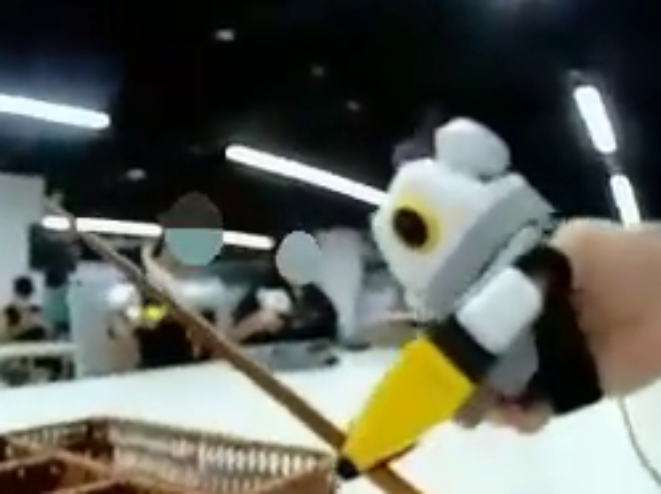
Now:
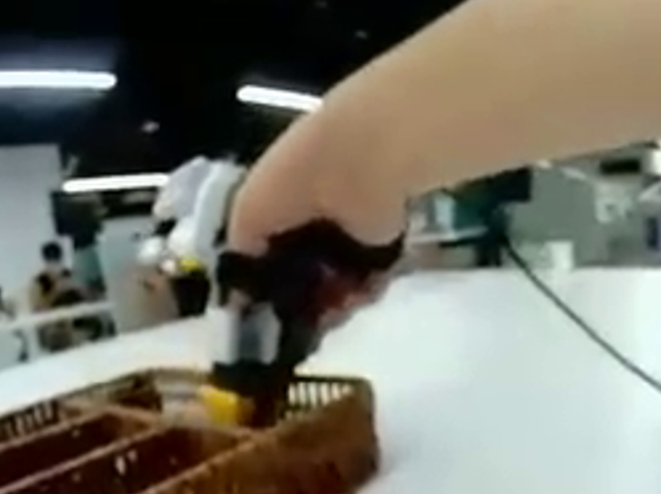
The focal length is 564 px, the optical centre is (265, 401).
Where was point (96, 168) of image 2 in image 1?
[78, 208]
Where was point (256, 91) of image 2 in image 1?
[244, 152]
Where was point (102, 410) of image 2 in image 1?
[50, 454]
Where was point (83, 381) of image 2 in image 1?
[37, 419]
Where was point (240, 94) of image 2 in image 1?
[228, 152]
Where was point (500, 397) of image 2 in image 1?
[464, 482]
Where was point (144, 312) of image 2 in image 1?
[106, 358]
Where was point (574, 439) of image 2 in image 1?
out of view
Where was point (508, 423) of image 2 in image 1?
out of view
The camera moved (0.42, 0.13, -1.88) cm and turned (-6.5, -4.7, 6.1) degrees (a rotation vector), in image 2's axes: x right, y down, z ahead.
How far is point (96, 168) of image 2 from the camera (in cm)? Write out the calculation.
Same point in image 1: (78, 208)
Lens distortion: too large to triangulate
Estimated depth: about 417.8 cm
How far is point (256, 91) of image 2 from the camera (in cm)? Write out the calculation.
Same point in image 1: (244, 152)
Lens distortion: too large to triangulate
Estimated depth: about 386.7 cm
